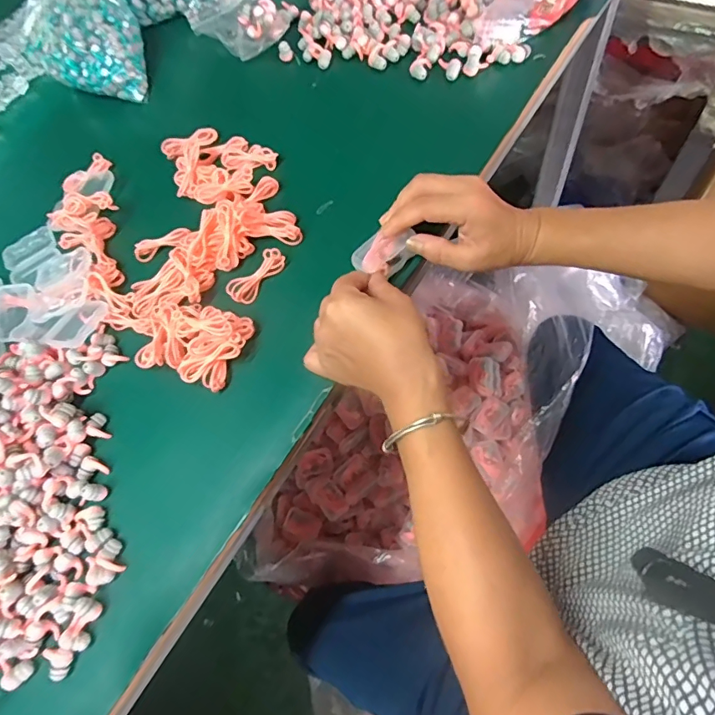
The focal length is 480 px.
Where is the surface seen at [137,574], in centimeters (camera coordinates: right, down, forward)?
(-16.6, 16.3, 35.8)

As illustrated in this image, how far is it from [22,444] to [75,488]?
0.057 m

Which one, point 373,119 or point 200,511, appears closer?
point 200,511

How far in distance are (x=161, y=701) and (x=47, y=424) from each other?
0.825 m

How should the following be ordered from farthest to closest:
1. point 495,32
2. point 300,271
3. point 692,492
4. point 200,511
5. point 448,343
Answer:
point 448,343
point 495,32
point 300,271
point 200,511
point 692,492

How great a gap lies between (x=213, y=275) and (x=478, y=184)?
25.0 centimetres

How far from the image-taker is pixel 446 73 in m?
0.493

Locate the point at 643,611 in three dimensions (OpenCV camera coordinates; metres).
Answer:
(0.158, 0.140, 0.262)

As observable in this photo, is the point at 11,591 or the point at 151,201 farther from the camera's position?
the point at 151,201

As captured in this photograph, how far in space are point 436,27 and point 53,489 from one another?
0.579 m

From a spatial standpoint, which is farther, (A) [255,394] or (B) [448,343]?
(B) [448,343]

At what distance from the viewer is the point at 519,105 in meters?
0.507

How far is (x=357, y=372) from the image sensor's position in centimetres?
34.6

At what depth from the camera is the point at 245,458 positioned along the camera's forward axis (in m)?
0.380

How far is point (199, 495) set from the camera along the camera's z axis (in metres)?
0.377

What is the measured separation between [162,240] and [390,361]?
0.283 m

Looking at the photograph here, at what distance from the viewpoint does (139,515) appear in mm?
379

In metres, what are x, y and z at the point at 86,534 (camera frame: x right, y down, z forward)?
(-0.209, 0.136, 0.366)

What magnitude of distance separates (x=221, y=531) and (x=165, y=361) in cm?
15.1

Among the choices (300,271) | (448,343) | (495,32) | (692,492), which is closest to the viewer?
(692,492)

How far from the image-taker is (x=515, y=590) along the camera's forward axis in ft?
0.912

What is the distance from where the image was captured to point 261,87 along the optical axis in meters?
0.546

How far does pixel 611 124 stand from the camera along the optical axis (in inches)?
48.54
